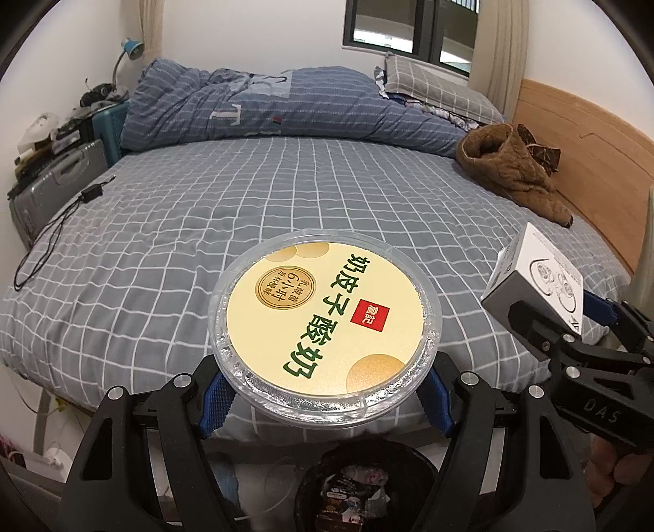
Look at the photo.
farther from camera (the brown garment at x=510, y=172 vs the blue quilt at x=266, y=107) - The blue quilt.
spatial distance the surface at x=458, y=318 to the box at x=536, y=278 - 18 cm.
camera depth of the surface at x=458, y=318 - 28 cm.
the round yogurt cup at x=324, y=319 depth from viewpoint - 8 cm.
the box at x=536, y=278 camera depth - 11 cm.
